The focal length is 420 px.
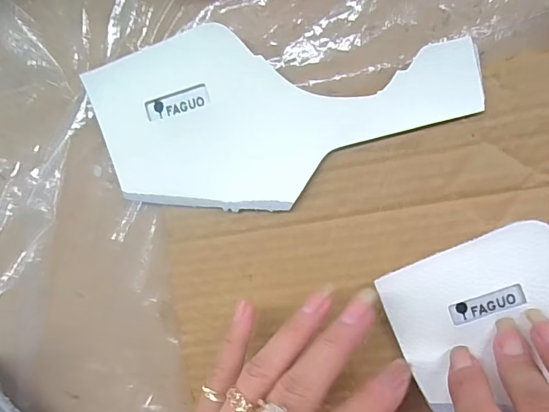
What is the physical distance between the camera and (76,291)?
0.824 feet

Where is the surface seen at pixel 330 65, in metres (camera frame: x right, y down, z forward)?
(0.029, -0.073, 0.219)

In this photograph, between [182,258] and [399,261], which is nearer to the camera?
[399,261]

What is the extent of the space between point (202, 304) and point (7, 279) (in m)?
0.123

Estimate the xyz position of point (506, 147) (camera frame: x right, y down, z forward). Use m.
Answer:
(0.111, -0.028, 0.198)

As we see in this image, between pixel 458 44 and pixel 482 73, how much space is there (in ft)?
0.058

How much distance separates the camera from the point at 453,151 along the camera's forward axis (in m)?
0.202

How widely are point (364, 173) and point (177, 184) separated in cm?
9.9

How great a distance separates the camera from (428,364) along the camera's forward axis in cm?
20.0

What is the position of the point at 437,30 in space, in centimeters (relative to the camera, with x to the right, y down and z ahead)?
(8.2, -8.8, 20.8)

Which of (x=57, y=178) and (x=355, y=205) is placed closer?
(x=355, y=205)

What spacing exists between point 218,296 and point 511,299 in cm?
14.7

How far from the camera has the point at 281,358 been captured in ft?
0.578

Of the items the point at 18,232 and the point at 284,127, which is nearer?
the point at 284,127

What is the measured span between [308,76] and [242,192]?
0.069 meters

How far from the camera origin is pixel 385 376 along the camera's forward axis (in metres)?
0.173

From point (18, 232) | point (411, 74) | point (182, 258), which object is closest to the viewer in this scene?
point (411, 74)

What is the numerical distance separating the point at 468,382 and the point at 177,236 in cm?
15.8

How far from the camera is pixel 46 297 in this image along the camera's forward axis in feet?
0.830

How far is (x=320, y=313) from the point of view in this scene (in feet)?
0.611

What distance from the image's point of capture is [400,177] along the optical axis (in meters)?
0.208

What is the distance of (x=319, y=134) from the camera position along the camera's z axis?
213mm

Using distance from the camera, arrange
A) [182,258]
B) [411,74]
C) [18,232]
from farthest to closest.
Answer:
[18,232]
[182,258]
[411,74]
